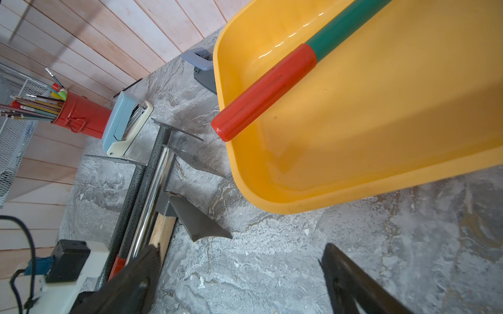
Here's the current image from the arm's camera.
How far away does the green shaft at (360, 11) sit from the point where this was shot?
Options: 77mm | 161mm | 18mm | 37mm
161mm
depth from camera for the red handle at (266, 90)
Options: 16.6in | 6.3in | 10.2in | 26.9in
6.3in
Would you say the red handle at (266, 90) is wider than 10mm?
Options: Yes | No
Yes
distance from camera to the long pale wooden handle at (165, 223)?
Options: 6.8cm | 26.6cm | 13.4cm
26.6cm
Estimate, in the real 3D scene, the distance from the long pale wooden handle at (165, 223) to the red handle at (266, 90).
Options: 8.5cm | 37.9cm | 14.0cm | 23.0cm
23.0cm
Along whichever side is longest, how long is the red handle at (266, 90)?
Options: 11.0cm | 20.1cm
11.0cm
